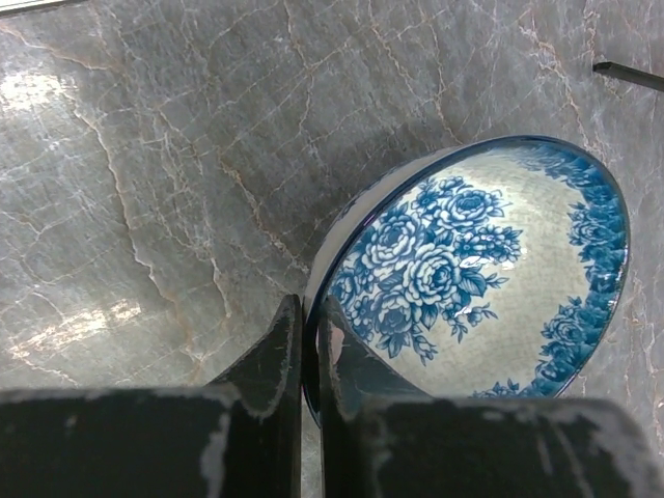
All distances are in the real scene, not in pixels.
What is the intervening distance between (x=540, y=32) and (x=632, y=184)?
10.4 centimetres

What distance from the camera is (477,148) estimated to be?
130 mm

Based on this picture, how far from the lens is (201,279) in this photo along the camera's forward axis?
0.533ft

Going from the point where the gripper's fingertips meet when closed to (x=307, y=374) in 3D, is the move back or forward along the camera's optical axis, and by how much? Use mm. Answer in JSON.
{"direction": "back", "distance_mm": 23}

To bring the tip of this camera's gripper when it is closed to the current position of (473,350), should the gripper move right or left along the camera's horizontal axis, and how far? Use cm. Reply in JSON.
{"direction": "right", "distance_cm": 6.4}

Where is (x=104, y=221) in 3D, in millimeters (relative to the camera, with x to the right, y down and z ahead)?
(-74, -9, 143)

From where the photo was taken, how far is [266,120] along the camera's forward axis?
154 mm

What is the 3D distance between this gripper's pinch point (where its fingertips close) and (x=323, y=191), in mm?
46

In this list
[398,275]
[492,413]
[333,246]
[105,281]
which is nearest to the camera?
[492,413]

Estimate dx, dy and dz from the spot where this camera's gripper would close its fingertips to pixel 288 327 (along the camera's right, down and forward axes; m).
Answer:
(-0.004, 0.000, -0.038)

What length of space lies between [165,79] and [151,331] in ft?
0.29

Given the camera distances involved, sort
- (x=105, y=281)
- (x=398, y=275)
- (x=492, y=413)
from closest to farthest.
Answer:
(x=492, y=413) → (x=105, y=281) → (x=398, y=275)

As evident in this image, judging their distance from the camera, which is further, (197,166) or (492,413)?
(197,166)

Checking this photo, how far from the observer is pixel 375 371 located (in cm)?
8.5

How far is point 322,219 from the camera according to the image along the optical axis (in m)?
0.17

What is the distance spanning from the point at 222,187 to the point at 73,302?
63 millimetres

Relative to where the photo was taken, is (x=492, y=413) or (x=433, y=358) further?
(x=433, y=358)

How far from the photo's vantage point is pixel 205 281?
0.535 ft

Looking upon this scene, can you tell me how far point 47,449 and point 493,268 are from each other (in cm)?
17.3

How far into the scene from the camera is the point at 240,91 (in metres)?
0.15

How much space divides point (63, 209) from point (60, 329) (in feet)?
0.14

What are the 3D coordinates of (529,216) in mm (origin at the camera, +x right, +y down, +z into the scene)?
(73, -12, 168)

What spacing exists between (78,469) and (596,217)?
0.558 ft

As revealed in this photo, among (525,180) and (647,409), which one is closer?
(525,180)

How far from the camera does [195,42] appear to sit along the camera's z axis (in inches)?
5.41

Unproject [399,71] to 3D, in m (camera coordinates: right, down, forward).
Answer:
(0.025, -0.066, 0.167)

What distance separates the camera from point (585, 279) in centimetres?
16.9
